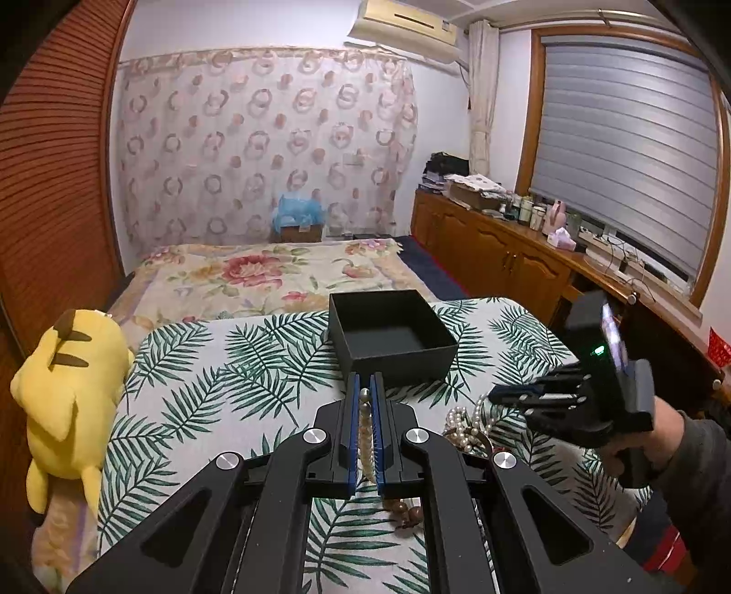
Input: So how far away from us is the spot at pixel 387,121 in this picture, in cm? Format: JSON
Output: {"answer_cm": 181.5}
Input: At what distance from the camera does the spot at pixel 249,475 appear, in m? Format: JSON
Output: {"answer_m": 0.065}
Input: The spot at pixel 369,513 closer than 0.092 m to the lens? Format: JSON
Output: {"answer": false}
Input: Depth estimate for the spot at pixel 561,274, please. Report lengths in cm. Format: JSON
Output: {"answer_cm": 114.5}
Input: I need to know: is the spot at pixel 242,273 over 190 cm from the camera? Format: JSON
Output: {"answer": false}
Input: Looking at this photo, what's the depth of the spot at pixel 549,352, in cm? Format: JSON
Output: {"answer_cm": 40.4}
